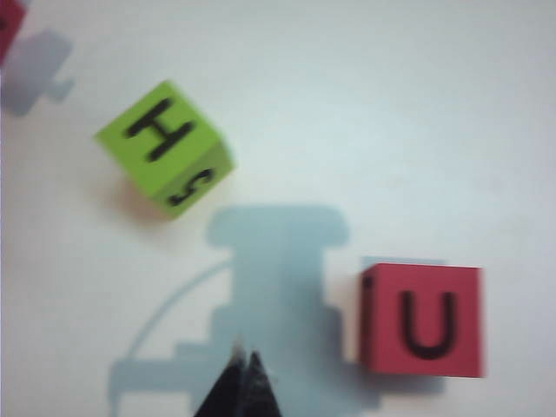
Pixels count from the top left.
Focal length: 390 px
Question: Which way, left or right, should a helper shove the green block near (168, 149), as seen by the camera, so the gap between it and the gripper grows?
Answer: left

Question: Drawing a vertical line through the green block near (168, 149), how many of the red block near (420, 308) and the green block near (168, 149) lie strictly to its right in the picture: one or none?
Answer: one

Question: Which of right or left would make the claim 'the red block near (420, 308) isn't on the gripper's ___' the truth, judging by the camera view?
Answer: left

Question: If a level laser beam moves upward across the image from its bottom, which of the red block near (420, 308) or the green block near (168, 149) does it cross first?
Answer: the red block

